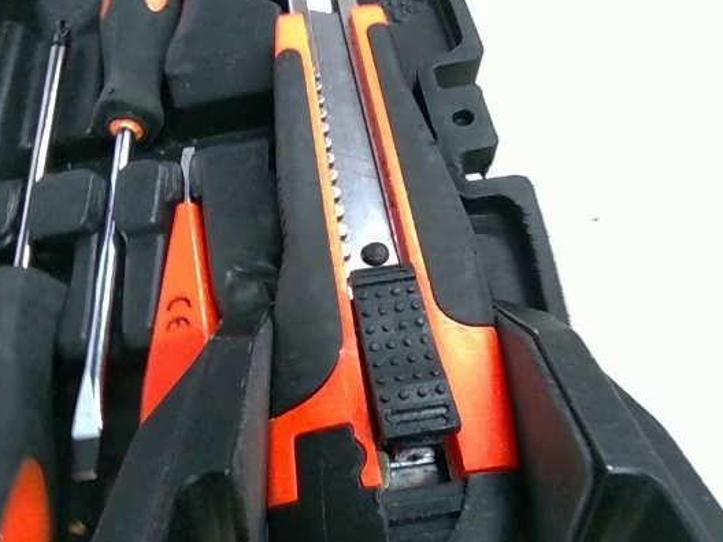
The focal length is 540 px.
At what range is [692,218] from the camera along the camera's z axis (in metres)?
0.137

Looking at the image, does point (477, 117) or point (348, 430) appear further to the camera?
point (477, 117)

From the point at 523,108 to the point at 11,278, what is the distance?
139mm

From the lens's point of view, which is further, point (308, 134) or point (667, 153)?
point (667, 153)

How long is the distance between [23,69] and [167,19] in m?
0.047

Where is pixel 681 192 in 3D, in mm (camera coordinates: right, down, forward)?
(81, -20, 140)

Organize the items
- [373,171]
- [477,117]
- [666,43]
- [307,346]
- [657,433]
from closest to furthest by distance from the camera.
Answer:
[657,433] → [307,346] → [373,171] → [477,117] → [666,43]

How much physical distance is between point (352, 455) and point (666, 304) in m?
0.091

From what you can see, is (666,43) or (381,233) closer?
(381,233)

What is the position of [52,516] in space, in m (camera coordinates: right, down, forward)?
(-0.062, 0.049, 0.102)

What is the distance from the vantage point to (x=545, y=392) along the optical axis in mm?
69

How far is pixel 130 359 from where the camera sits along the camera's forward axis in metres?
0.116

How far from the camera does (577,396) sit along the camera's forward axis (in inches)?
2.60

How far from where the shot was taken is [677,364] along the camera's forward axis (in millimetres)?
121

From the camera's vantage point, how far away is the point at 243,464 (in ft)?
0.199

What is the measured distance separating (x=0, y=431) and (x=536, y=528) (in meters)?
0.098

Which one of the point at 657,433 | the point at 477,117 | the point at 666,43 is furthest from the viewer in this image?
the point at 666,43

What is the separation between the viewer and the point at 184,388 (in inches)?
2.73

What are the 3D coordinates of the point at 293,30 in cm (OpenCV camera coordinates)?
(-1.6, -5.6, 12.6)

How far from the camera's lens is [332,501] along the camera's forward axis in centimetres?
7.1

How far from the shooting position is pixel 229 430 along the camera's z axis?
0.201ft

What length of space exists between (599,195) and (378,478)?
10.2 cm
